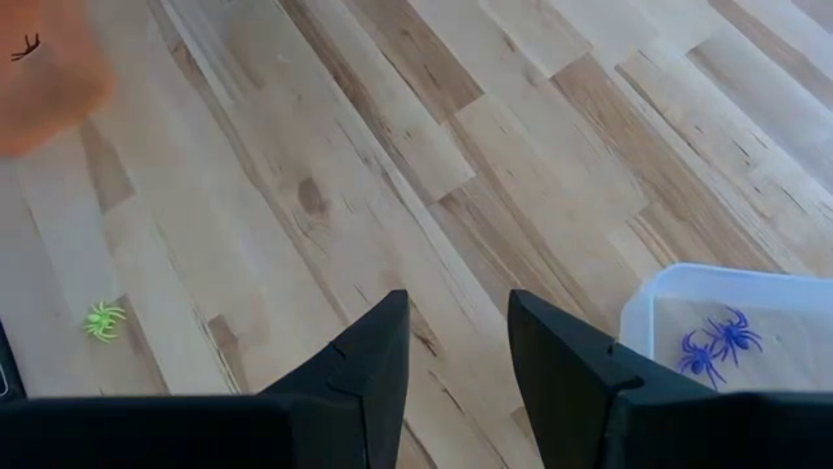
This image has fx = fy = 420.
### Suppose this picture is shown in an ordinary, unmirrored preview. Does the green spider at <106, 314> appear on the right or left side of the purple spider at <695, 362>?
left

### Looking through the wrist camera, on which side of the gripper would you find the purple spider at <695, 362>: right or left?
right

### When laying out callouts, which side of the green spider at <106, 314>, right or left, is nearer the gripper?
right

